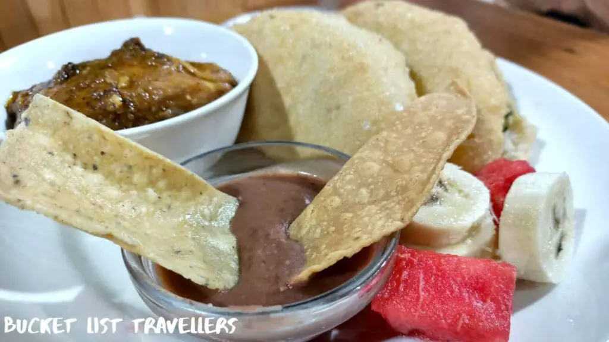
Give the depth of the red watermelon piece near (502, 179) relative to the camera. 24.5 cm
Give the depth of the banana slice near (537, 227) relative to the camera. 21.4 cm
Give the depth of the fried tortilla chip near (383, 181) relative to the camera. 20.5 cm
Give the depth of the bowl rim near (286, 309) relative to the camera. 18.0 cm
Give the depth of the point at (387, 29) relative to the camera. 30.0 cm
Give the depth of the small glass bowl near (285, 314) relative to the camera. 18.0 cm
